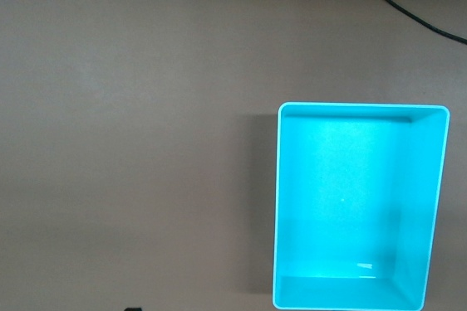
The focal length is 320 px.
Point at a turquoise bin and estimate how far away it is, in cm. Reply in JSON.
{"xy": [360, 172], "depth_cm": 56.5}
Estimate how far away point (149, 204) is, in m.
0.588
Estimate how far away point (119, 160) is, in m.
0.572
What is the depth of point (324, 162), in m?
0.563
